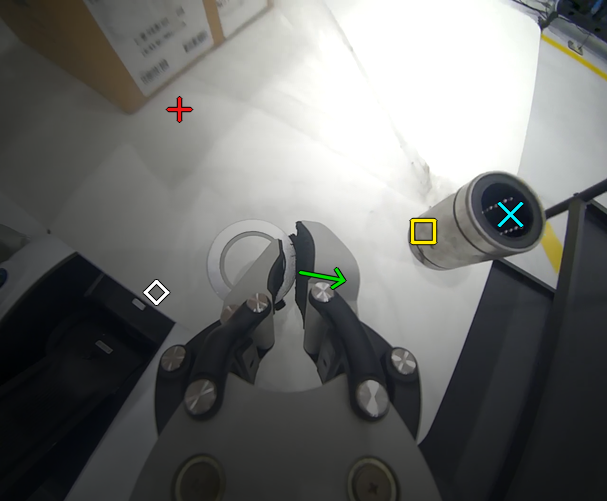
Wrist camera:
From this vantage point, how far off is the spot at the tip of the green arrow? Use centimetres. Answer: It's roughly 10.0 centimetres from the lens.
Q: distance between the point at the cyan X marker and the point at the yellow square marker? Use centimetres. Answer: Just about 5.3 centimetres.
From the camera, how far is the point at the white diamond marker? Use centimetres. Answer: Looks like 18.0 centimetres.
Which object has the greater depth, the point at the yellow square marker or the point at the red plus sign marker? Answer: The point at the red plus sign marker lies farther out.
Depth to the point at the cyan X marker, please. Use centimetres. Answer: I'd say 13.5 centimetres.
